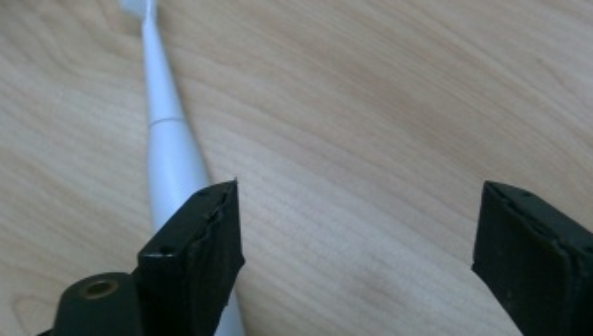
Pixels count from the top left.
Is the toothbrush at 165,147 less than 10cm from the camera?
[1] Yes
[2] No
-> [2]
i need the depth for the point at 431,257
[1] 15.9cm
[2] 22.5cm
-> [1]
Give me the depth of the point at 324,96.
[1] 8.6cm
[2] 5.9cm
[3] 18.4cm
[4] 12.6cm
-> [3]
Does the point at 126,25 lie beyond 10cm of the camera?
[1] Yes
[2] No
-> [1]
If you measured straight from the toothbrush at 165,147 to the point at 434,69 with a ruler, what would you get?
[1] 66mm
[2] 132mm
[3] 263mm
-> [2]
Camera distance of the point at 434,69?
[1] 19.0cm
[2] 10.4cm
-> [1]
